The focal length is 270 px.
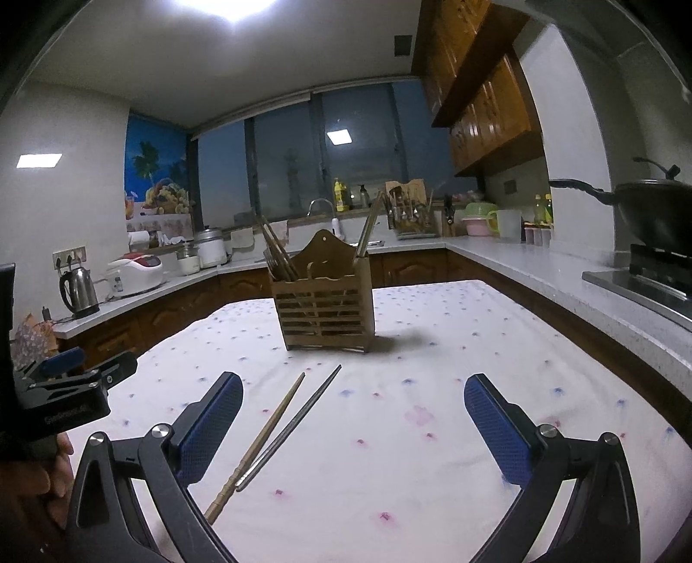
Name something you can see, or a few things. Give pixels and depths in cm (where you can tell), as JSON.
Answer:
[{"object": "thin metal chopstick", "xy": [294, 424], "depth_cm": 24.8}, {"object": "wooden chopstick", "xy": [264, 438], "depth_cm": 22.7}, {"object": "steel kettle", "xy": [80, 292]}, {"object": "dark wok", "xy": [649, 217]}, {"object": "upright slatted wooden holder", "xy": [325, 308], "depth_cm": 39.5}, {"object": "white cloth", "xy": [433, 477], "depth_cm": 16.3}]

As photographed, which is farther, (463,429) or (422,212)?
(422,212)

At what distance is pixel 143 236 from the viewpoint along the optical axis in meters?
1.47

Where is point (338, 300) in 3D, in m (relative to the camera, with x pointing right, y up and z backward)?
(-0.019, -0.005, -0.386)

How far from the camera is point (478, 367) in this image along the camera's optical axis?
298 millimetres

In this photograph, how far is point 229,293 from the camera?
1.63 m

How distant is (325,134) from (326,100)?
37.0 cm

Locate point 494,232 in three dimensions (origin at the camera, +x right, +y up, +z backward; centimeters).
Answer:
(89.3, 40.5, -147.4)

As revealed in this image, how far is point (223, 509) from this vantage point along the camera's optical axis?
14.0 cm

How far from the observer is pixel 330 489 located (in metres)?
0.17

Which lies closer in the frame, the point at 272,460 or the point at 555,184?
the point at 272,460

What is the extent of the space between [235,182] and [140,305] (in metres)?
1.63

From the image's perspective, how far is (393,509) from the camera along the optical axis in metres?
0.14

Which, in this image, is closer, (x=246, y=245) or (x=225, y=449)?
(x=225, y=449)

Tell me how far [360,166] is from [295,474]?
7.201 feet

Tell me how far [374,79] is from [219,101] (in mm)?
1386

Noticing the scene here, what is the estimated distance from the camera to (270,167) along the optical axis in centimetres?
210.4

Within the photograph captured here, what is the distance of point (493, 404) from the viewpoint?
8.0cm
